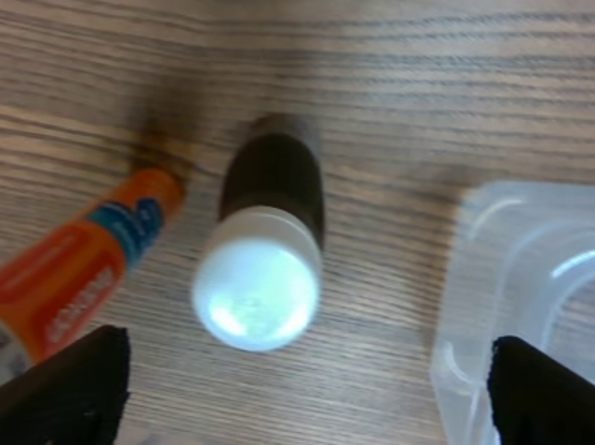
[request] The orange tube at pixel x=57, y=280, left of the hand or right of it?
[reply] left
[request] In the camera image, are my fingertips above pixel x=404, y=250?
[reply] no
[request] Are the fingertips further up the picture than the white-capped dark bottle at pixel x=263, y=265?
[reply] no
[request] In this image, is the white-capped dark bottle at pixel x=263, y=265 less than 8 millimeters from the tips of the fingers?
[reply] no
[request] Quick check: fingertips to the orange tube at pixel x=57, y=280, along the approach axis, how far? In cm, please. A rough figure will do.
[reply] 3 centimeters
